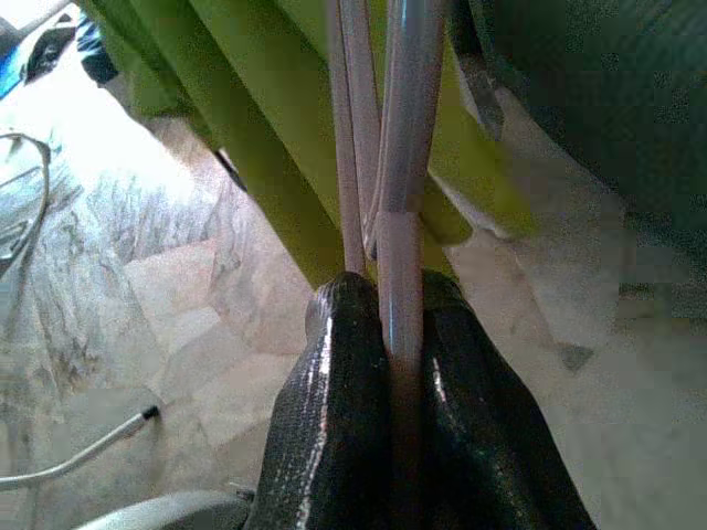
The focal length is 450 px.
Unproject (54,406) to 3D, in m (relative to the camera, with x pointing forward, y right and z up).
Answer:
(1.073, -0.722, -0.348)

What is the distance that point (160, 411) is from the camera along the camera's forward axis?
0.955 metres

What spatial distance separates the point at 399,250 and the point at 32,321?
151.1 cm

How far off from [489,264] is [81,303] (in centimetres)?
107.4

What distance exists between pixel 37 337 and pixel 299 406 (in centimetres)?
145.8

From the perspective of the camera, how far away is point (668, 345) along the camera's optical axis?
2.376 ft

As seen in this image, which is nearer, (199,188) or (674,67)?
(674,67)

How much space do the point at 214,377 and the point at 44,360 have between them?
558 mm

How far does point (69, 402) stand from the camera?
1062mm

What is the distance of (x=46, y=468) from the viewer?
992 mm

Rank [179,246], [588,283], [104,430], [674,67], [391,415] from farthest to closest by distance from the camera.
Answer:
[179,246]
[104,430]
[588,283]
[674,67]
[391,415]

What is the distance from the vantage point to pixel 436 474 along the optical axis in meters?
0.060

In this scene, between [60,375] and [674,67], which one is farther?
[60,375]

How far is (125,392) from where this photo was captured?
1.014 metres

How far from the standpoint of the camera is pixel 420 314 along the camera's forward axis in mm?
67

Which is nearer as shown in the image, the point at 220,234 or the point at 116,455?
the point at 116,455

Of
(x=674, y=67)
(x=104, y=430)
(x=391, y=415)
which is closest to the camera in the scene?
(x=391, y=415)

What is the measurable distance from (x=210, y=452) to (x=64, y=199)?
3.647 ft

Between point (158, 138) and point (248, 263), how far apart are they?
2.286 feet

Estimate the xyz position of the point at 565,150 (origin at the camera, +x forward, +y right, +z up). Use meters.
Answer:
(0.851, 0.401, 0.213)

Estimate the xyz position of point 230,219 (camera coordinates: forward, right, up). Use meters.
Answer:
(1.157, -0.321, 0.111)

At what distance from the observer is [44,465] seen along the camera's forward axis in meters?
1.000

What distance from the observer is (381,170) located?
66 millimetres
